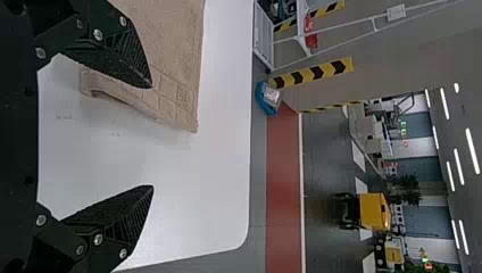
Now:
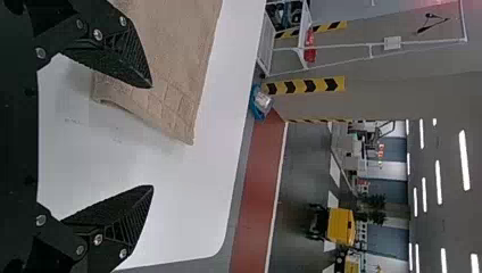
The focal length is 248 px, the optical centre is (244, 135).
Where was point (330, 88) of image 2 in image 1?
[338, 70]
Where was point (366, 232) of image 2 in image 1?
[402, 215]
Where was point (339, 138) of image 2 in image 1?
[356, 122]
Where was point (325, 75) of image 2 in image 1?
[331, 59]
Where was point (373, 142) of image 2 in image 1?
[394, 121]
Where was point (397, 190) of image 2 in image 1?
[428, 167]
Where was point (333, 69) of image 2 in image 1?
[338, 51]
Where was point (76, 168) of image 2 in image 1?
[76, 165]
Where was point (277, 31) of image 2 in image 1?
[275, 24]
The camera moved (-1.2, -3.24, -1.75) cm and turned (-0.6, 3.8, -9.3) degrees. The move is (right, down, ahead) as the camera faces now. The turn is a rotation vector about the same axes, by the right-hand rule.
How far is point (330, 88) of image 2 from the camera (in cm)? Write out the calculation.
Same point in image 1: (338, 70)
Lens distortion: small
With the camera's turn undone = (338, 70) rotated by (0.6, -3.8, 9.3) degrees = (329, 83)
Disparity in y = 83 - 88 = -5 px, too small to triangulate
Depth ≈ 221.2 cm
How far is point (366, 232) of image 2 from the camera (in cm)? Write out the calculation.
Same point in image 1: (402, 215)
Lens distortion: small
With the camera's turn undone = (402, 215) rotated by (0.6, -3.8, 9.3) degrees = (365, 231)
Disparity in x = 365 - 366 = -1 px, too small to triangulate
Depth ≈ 1345.6 cm
